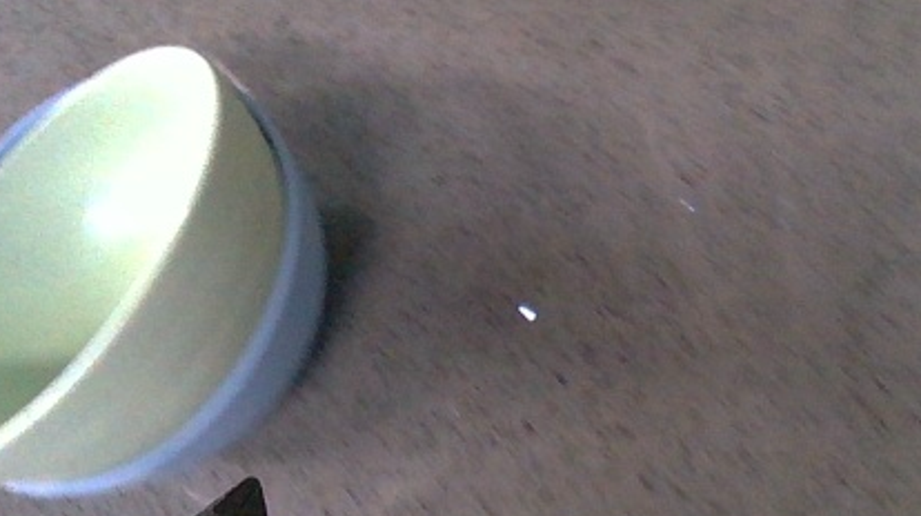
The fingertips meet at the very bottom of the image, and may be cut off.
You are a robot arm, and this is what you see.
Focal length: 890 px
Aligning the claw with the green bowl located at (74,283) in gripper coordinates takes 16.8 cm left and 7.5 cm down.
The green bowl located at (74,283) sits 30.2 cm from the camera.
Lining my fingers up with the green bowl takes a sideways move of 16.8 cm left.
